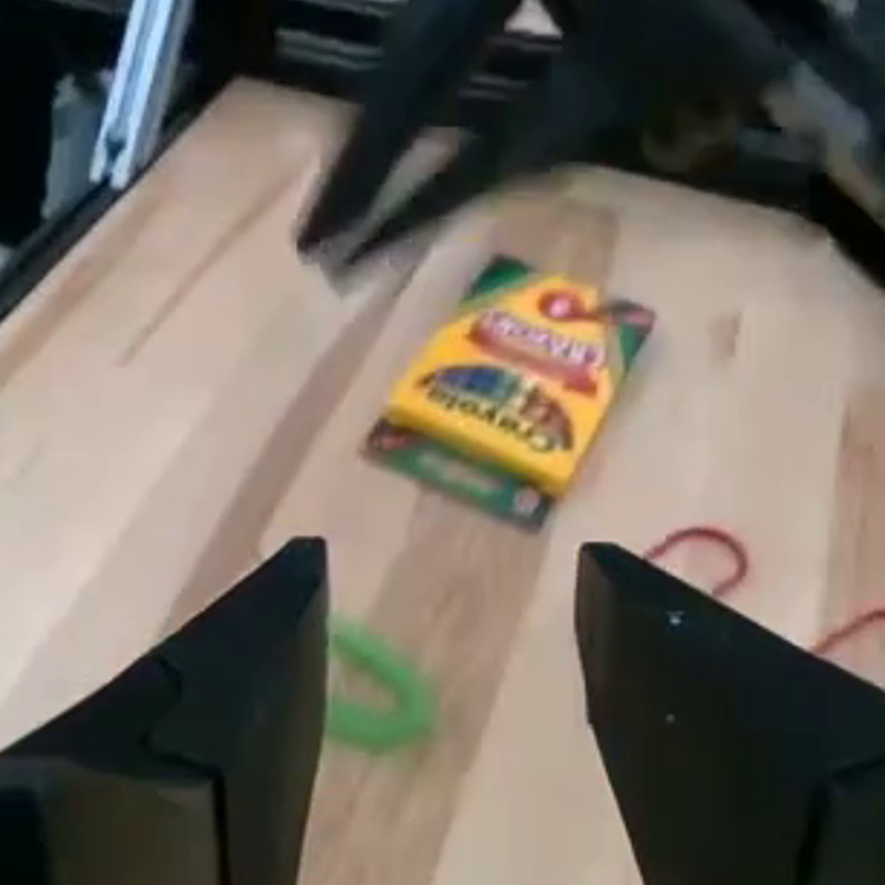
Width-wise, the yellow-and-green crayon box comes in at 0.070 m.
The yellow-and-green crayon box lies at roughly 0.342 m from the camera.
